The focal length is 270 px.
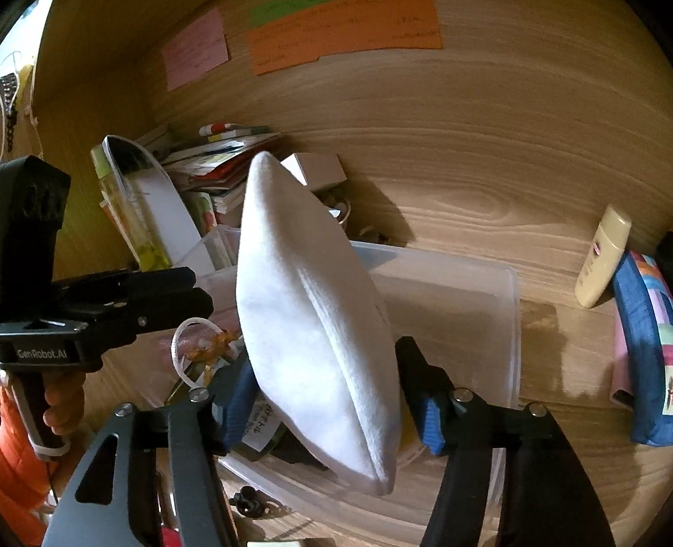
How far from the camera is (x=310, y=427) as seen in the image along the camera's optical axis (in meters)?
0.074

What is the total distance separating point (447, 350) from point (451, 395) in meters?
0.127

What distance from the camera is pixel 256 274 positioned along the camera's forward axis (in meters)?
0.067

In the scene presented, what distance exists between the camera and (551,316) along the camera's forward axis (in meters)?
0.187

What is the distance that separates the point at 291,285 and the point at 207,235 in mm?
204

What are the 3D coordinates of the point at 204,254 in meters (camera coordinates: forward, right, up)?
(0.227, -0.122, 0.017)

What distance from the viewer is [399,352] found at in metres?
0.100

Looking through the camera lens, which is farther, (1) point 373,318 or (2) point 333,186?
(2) point 333,186

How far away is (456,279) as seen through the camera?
16.7 cm

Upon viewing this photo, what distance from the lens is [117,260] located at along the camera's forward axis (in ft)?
1.134

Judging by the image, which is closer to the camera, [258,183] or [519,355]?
[258,183]

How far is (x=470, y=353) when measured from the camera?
183mm

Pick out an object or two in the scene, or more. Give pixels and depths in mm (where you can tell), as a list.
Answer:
- patchwork pencil case (647, 344)
- clear plastic bin (508, 301)
- white pouch (307, 318): 65 mm
- small black clip (251, 503)
- cream bottle (603, 257)

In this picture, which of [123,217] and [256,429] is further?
[123,217]

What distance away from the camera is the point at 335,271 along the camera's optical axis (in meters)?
0.072

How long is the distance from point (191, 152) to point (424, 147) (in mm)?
257

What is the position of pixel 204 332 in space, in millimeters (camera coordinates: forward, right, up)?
(129, -71, -31)

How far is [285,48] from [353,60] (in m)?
0.079
